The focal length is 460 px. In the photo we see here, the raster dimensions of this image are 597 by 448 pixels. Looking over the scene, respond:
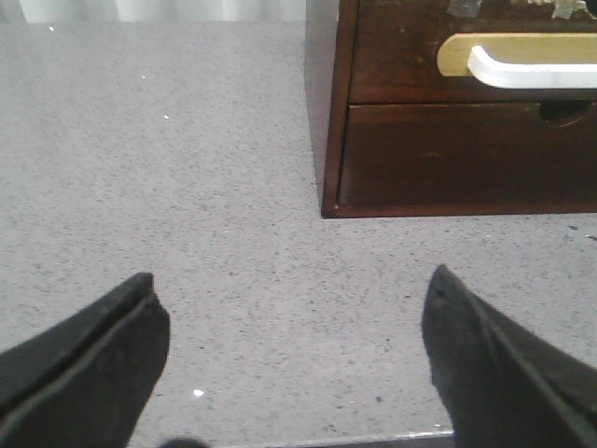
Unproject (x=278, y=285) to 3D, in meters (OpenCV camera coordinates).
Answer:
(-0.016, 0.063, 0.354)

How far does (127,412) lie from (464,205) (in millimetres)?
362

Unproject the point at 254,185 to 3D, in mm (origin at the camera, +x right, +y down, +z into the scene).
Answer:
(-44, -17, 441)

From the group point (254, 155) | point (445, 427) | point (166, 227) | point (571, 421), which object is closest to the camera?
point (571, 421)

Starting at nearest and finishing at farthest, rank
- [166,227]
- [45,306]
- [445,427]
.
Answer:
1. [445,427]
2. [45,306]
3. [166,227]

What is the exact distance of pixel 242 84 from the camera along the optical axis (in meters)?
0.588

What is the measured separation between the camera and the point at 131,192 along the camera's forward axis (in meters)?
0.430

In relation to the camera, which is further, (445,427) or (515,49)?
(515,49)

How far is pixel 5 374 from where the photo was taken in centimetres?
6.8

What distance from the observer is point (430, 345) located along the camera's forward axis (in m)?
0.105

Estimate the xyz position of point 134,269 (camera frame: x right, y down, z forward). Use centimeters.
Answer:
(-13.0, 5.2, 36.4)

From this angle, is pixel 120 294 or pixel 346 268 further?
pixel 346 268

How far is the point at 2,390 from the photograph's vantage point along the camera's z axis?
64 mm

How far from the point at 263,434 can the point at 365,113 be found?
0.731 feet

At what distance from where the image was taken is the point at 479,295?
349mm

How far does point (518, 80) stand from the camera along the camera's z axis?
286mm

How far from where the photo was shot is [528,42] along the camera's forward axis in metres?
0.297

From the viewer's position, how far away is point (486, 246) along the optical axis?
0.386 meters

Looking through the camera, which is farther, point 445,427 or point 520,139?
point 520,139

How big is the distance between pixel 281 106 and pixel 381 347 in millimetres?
325

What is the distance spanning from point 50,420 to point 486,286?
0.342m

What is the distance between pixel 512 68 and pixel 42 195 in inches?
15.82

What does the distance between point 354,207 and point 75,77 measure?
42.3 centimetres
